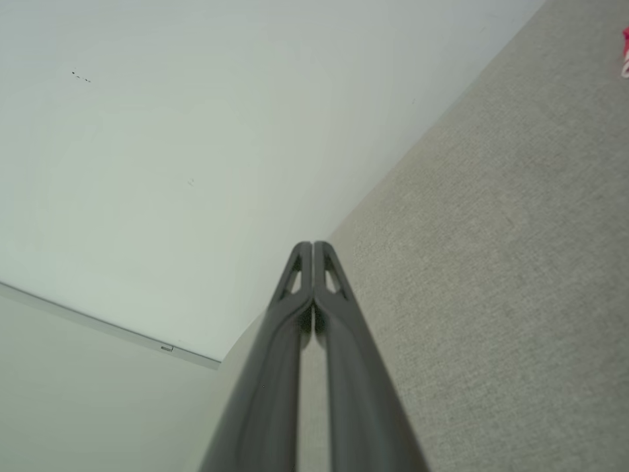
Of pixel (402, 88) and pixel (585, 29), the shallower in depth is pixel (585, 29).
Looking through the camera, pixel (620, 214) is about 0.16 m away.
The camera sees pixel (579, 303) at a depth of 0.16 m.
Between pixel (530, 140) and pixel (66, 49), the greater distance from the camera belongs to pixel (66, 49).
